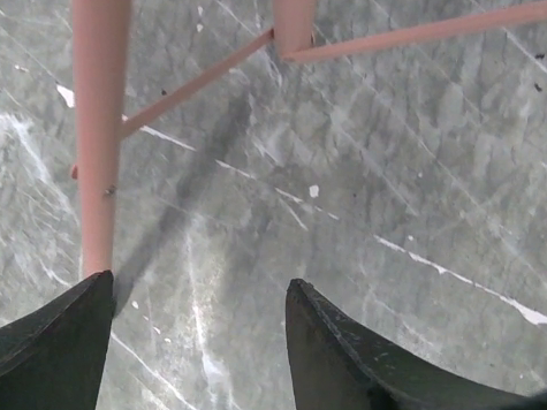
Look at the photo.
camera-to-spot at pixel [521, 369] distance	28.9 centimeters
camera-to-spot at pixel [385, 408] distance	6.3 centimeters
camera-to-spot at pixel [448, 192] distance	29.6 centimeters
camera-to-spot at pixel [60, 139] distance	30.4 centimeters
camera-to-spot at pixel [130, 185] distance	30.1 centimeters
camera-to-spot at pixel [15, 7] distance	30.9 centimeters
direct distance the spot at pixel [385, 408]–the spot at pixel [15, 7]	34.2 centimeters
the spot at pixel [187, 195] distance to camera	30.0 centimeters
